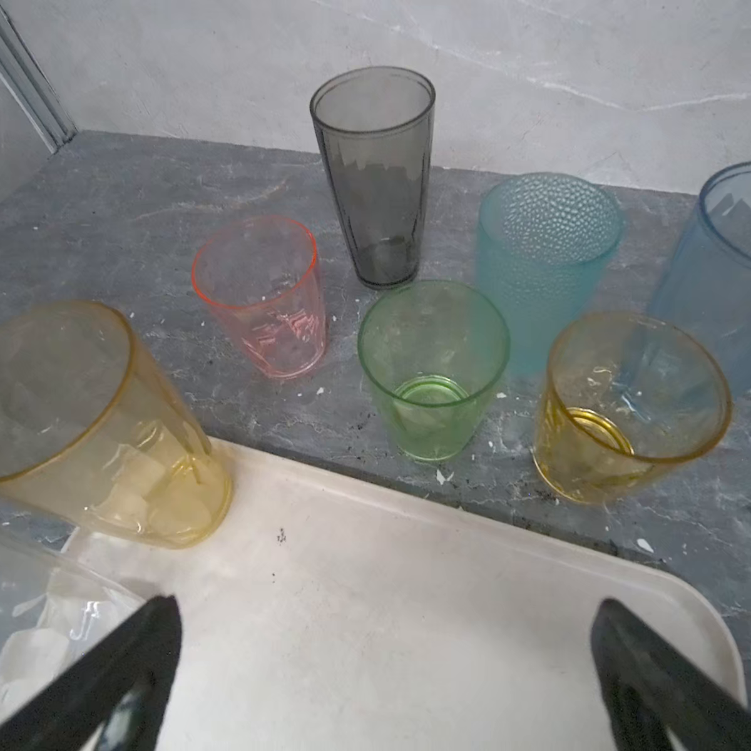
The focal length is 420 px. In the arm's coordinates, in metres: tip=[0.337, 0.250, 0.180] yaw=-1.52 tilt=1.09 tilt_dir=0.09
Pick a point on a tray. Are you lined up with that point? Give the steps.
Tray: at (388, 621)
Spot straight below the gripper: (414, 668)
Gap right in the picture ≈ -0.014 m
Gap up in the picture ≈ 0.021 m
Picture right, in the arm's axes = (cos(yaw), sin(yaw)) = (cos(-1.52), sin(-1.52)) = (0.051, -0.999)
Picture up, in the arm's axes = (-sin(yaw), cos(yaw)) = (0.999, 0.051)
Move = gap right * picture right + gap up * picture up = -0.014 * (0.051, -0.999) + 0.021 * (0.999, 0.051) = (0.020, 0.015) m
Goal = tip + move = (0.337, 0.250) + (0.020, 0.015) = (0.357, 0.265) m
Length of the move = sqrt(0.020^2 + 0.015^2) = 0.025 m
Lined up (within 0.02 m)? 0.025 >= 0.02, so no
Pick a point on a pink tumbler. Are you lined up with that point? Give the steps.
Pink tumbler: at (280, 335)
Spot straight below the gripper: (414, 668)
Gap right in the picture ≈ -0.083 m
Gap up in the picture ≈ 0.171 m
Picture right, in the arm's axes = (cos(yaw), sin(yaw)) = (cos(-1.52), sin(-1.52)) = (0.051, -0.999)
Picture up, in the arm's axes = (-sin(yaw), cos(yaw)) = (0.999, 0.051)
Move = gap right * picture right + gap up * picture up = -0.083 * (0.051, -0.999) + 0.171 * (0.999, 0.051) = (0.167, 0.092) m
Goal = tip + move = (0.337, 0.250) + (0.167, 0.092) = (0.504, 0.342) m
Length of the move = sqrt(0.167^2 + 0.092^2) = 0.191 m
Lined up (within 0.02 m)? 0.191 >= 0.02, so no
